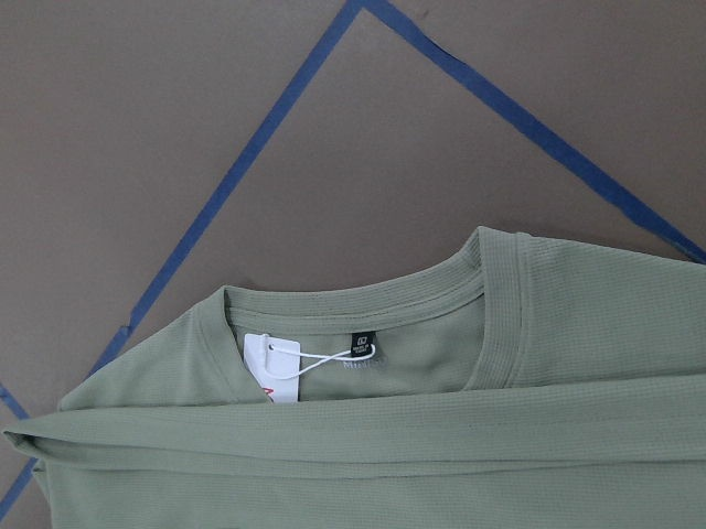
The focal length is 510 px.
Query: Pixel (x=59, y=271) nearer to the lens than pixel (x=320, y=132)? Return a boolean.
Result: False
Query: Not the pixel distance, the real one: how far is pixel (x=127, y=75) from pixel (x=320, y=132)? (Unit: cm) Tell me briefly.
Result: I'd say 14.5cm.
Query: depth from camera for pixel (x=355, y=198)
(Unit: cm) Tell me briefly.
Result: It's 29.6cm away.
Query: What's the distance from my viewpoint to pixel (x=360, y=309)? (Unit: cm) Tell me briefly.
Result: The camera is 29.2cm from pixel (x=360, y=309).
Query: Checking: how far is pixel (x=234, y=288) from my camera right now? (Unit: cm) Tell me briefly.
Result: 31.5cm or so.
Query: How far do you reckon pixel (x=234, y=288) is from pixel (x=59, y=271)? (Unit: cm) Tell me briefly.
Result: That's roughly 14.9cm.
Query: What's the distance from my viewpoint to pixel (x=127, y=75)? (Unit: cm) Tell me briefly.
Result: Approximately 34.0cm.
Query: Tell me the distance from the viewpoint to pixel (x=286, y=450). (Unit: cm) Tell me briefly.
Result: Looks like 30.4cm.
